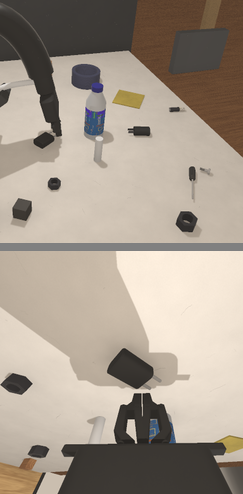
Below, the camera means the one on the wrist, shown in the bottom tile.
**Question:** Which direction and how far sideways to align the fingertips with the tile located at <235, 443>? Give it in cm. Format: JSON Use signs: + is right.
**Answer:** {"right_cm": 23.2}

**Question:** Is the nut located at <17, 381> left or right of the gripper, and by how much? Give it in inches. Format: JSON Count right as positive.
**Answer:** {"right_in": -6.3}

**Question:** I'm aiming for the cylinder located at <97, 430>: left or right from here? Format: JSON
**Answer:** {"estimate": "left"}

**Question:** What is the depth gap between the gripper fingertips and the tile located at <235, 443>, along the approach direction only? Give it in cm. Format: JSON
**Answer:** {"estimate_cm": 6.2}

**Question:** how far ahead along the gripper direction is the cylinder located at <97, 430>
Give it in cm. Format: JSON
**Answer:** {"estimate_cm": 1.6}

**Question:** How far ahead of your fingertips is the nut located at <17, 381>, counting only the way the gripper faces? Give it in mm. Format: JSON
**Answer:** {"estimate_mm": 7}

